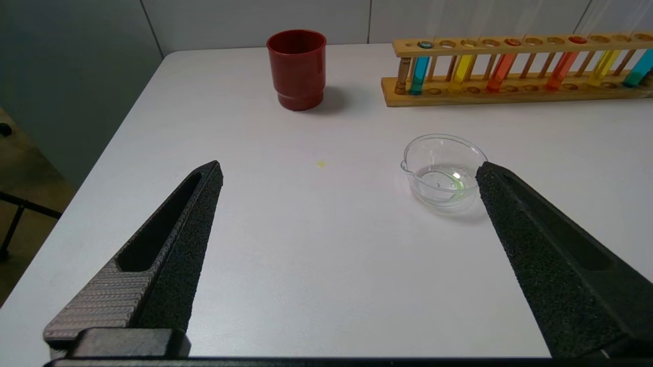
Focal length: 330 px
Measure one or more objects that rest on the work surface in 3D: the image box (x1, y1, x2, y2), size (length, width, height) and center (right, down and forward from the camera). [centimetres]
clear glass bowl: [400, 134, 487, 212]; [11.7, 9.0, 2.5]; [13.5, -2.5, 38.7] cm

